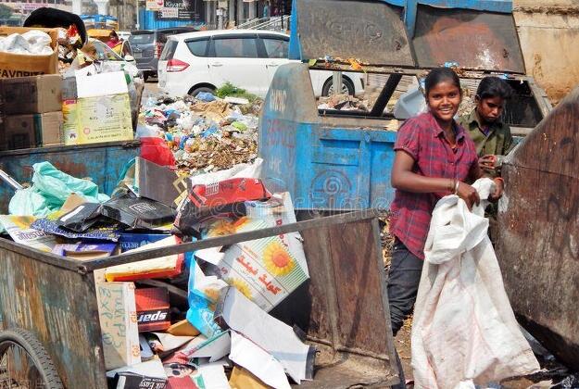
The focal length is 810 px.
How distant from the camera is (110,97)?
561 cm

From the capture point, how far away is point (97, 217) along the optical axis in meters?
3.75

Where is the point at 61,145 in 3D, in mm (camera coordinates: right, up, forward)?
(-1500, 320, 5301)

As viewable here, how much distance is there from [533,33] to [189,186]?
563cm

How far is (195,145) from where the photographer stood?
445 inches

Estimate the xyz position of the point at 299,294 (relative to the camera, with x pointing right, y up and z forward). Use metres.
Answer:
(0.04, -0.42, 3.38)

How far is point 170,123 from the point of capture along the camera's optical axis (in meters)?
13.0

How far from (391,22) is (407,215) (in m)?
3.41

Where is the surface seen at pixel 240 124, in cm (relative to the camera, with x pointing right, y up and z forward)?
(-75, 106, 1223)

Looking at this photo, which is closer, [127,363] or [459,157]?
[127,363]

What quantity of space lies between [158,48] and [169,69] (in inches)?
366

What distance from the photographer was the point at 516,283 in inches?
147

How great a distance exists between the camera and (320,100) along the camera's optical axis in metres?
11.8

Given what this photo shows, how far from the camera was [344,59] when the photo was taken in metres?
6.00

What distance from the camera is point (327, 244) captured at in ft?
10.4

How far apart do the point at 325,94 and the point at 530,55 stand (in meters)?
7.52

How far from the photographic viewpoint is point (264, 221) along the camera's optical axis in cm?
352

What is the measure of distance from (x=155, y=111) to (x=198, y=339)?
10964 mm

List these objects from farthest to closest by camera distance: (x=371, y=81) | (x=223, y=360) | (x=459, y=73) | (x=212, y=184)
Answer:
(x=371, y=81) > (x=459, y=73) > (x=212, y=184) > (x=223, y=360)

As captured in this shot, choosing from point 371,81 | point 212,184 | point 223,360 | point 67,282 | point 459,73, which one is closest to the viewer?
point 67,282

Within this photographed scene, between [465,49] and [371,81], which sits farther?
[371,81]

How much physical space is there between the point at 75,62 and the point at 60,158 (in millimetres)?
1944
